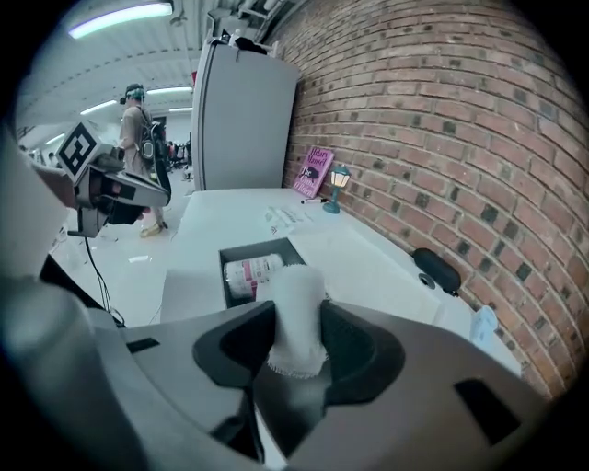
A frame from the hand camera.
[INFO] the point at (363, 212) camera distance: 20.4 inches
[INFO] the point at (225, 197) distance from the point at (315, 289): 21.4 inches
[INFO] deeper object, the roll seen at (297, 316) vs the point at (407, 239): The point at (407, 239)
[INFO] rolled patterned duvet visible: False
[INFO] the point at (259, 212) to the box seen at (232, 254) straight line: 10.7 inches
